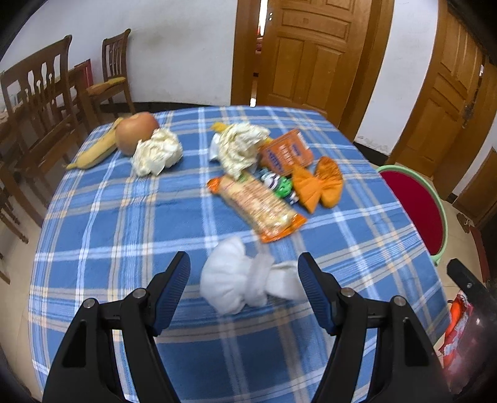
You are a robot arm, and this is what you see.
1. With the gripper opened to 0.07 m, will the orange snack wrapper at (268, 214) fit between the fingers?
yep
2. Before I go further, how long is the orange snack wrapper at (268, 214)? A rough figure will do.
0.09 m
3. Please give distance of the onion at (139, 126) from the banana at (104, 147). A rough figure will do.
0.08 m
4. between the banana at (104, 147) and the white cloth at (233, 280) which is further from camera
the banana
